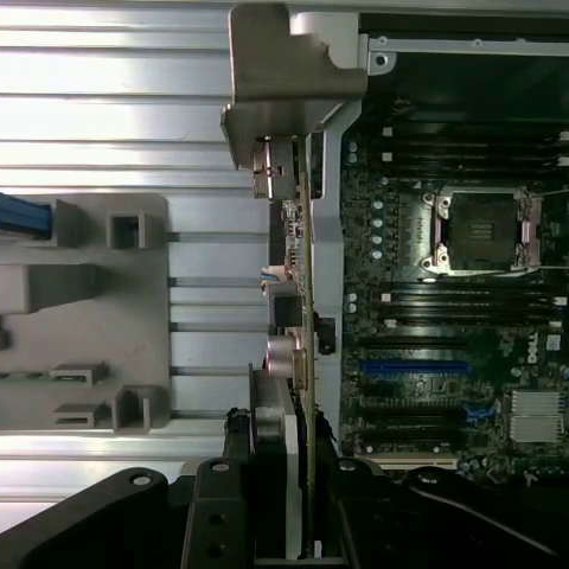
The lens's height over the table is 41.1 cm.
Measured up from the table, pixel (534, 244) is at 2.4 cm.
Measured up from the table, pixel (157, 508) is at 31.2 cm.
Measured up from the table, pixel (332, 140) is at 15.1 cm.
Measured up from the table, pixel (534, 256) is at 2.4 cm.
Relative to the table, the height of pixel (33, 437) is 0.0 cm.
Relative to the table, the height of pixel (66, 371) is 2.9 cm.
